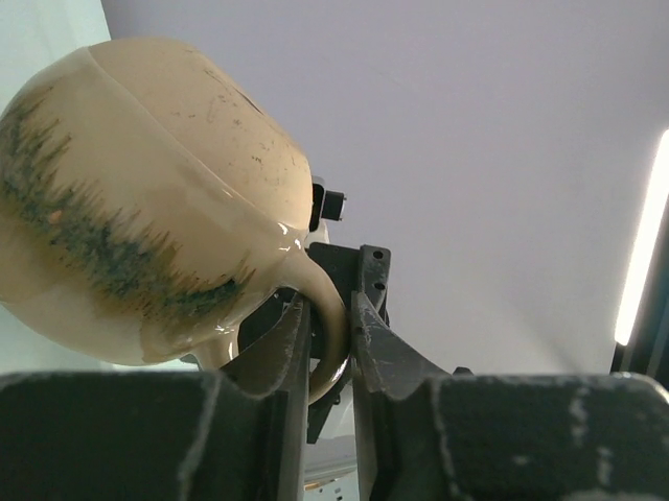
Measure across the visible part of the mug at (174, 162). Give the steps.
Actual size ≈ 8.9 cm
Edge pixels: (174, 40), (174, 358)
Size in the image = 358 − 40 = 318 px
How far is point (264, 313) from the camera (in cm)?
27.1
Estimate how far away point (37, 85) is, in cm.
9.6
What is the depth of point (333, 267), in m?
0.302
